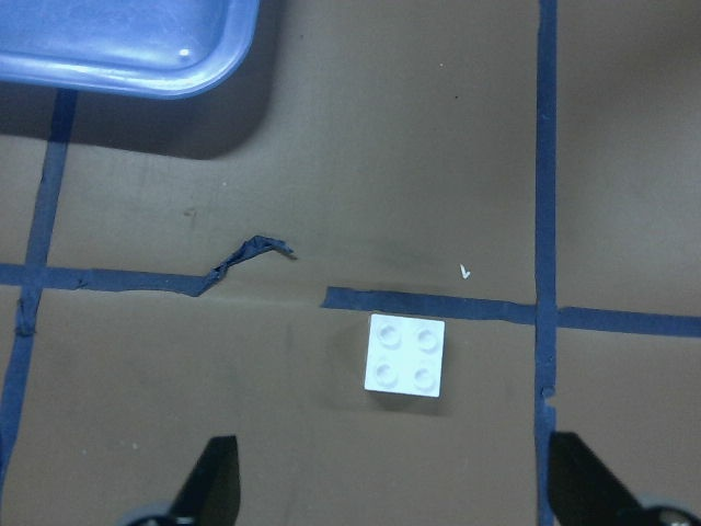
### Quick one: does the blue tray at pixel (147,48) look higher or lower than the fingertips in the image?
The blue tray at pixel (147,48) is higher in the image.

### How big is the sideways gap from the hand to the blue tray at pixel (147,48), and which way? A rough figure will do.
That's 12 centimetres left.

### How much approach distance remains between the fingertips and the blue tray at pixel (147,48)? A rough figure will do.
The blue tray at pixel (147,48) is 11 centimetres ahead.

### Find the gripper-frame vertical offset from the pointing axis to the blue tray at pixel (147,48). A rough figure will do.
For the arm to point straight at the blue tray at pixel (147,48), its up/down shift in the tool frame is 16 centimetres up.

